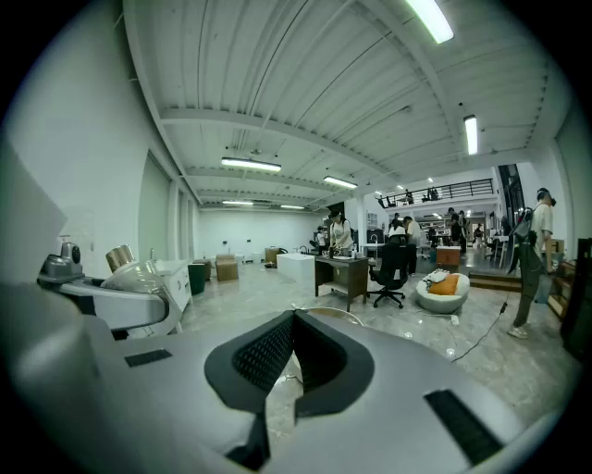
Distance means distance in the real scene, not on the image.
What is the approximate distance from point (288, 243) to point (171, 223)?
4.524m

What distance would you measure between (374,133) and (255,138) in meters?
2.157

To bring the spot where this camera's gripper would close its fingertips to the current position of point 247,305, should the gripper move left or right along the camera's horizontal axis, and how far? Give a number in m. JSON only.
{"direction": "left", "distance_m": 0.826}

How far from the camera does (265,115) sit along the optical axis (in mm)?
1646

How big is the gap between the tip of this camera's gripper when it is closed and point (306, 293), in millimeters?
2816

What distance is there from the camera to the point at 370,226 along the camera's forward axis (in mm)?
6161

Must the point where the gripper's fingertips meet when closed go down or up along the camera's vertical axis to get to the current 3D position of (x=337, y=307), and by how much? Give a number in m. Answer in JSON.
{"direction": "down", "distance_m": 1.014}

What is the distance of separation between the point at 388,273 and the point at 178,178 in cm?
477.0

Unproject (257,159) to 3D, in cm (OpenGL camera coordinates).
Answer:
(-88.1, 184.8, -290.6)

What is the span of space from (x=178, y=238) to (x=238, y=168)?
8.671 feet

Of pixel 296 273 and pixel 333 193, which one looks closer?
pixel 296 273

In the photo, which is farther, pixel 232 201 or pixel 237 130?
pixel 232 201

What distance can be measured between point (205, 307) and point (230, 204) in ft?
14.819

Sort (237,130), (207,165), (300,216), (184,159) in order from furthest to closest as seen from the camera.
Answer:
(300,216), (207,165), (184,159), (237,130)

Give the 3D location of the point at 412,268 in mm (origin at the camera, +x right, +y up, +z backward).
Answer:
(3042, -759, -3013)

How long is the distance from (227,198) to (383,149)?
204.19 inches

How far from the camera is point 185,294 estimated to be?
177.3 centimetres

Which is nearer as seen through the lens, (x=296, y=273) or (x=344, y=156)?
(x=344, y=156)

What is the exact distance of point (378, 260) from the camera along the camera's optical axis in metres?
4.564

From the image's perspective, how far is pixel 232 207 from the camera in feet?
17.796

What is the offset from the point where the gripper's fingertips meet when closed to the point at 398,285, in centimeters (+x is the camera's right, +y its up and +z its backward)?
(150.9, -61.8, -163.1)

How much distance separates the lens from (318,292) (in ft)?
8.265

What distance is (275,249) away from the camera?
6156 millimetres

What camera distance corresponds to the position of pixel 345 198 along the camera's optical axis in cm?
546.8

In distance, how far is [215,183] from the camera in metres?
3.913

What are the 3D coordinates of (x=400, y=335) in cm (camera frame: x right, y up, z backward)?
(117.8, -108.3, -118.0)

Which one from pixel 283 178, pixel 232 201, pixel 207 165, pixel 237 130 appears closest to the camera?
pixel 237 130
